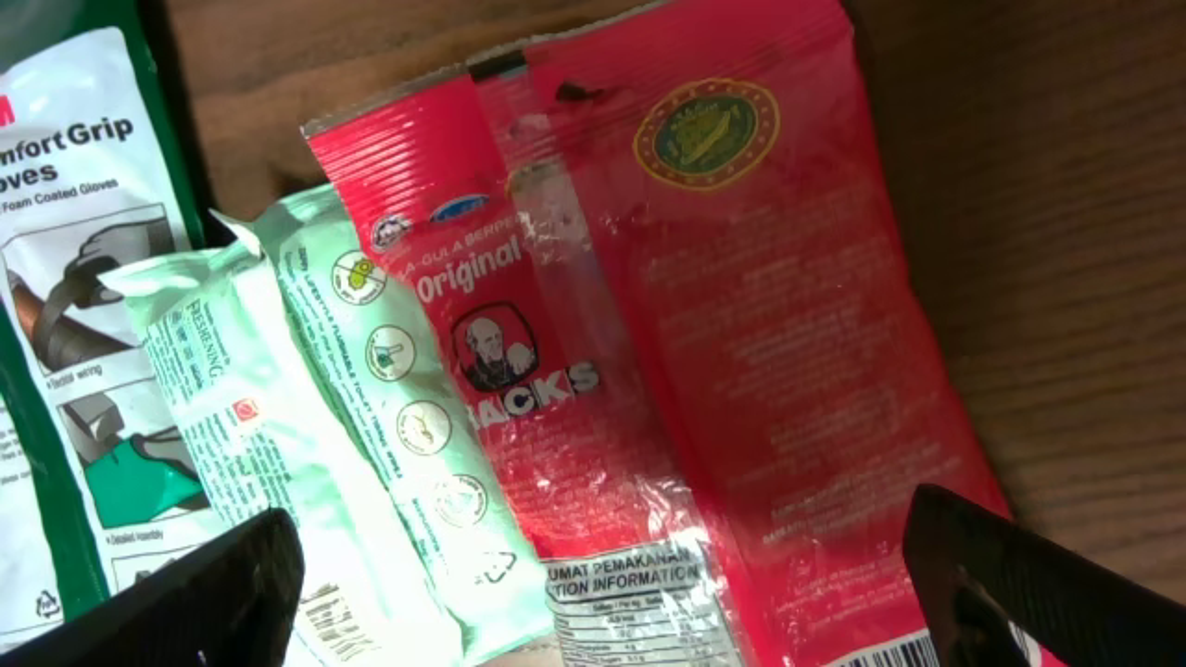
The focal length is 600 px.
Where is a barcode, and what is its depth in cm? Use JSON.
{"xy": [327, 612], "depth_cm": 14.7}
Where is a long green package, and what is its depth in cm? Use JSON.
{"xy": [278, 460], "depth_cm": 14.5}
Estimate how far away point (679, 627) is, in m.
0.119
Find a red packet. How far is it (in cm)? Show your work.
Position in the image: (612, 188)
Edges: (480, 435), (911, 295)
Span in pixels = √((911 − 480)² + (435 − 295)²) = 453 px
Physical span ≈ 9.2 cm
Distance = focal length × physical span / span in pixels = 600 × 9.2 / 453 = 12.2 cm
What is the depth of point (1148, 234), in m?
0.120
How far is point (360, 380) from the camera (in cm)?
13.9
